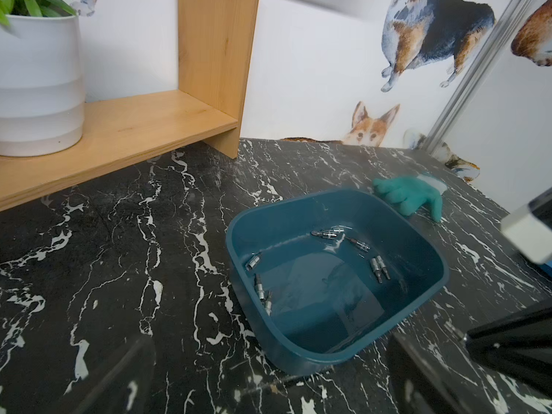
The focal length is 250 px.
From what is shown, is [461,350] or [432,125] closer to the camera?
[461,350]

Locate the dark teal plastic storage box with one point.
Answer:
(309, 335)

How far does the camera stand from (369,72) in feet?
1.957

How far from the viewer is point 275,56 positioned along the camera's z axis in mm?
506

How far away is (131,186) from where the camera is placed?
14.08 inches

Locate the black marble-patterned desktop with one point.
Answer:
(117, 278)

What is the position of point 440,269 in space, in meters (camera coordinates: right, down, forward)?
(0.197, 0.071, 0.300)

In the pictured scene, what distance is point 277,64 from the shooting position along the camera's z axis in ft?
1.693

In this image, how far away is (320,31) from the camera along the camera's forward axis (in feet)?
1.661

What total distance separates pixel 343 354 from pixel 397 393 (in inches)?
4.23

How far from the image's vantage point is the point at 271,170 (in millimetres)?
481

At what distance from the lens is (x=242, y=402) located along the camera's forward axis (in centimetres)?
20.4

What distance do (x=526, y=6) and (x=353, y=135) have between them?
1.567 feet

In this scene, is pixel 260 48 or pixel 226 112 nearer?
pixel 226 112

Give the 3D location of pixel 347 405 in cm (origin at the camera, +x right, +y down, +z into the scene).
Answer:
(6.3, 16.5, 22.1)

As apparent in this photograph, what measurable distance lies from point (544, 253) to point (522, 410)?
8.83 inches

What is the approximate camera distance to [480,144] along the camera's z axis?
705 mm

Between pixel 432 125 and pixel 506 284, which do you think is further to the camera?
pixel 432 125

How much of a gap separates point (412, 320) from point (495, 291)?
18.3cm
